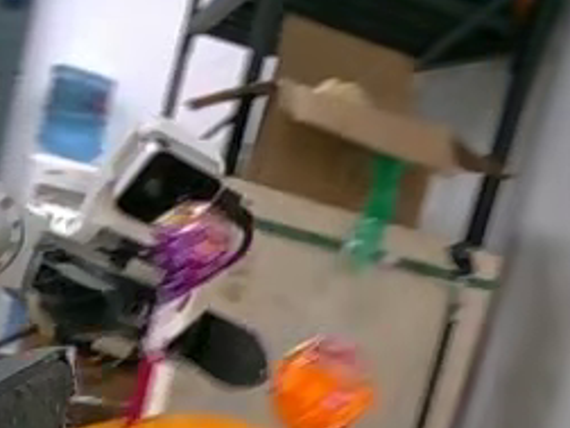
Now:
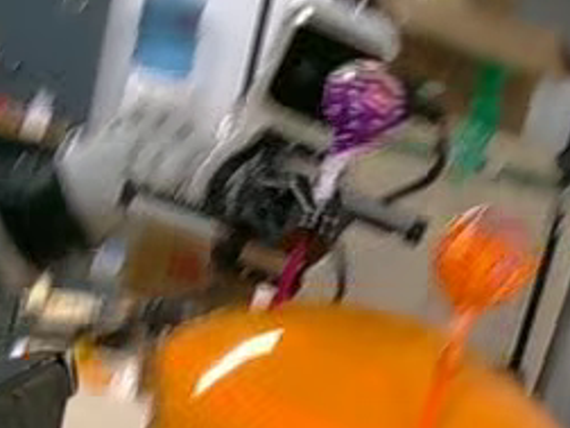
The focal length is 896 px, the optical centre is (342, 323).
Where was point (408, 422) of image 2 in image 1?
out of view
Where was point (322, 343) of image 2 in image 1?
out of view
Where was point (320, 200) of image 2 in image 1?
moved
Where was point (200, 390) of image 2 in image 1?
out of view
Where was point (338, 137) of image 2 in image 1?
moved
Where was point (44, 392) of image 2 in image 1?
on the gripper
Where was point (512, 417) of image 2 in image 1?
out of view
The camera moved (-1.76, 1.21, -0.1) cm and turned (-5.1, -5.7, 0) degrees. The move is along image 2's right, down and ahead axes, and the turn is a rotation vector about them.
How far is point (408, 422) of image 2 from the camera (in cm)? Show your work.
Same point in image 1: out of view, so can't triangulate
Depth ~ 24.6 cm
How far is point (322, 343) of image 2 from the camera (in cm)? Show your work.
Same point in image 1: out of view, so can't triangulate
Depth ~ 27.1 cm
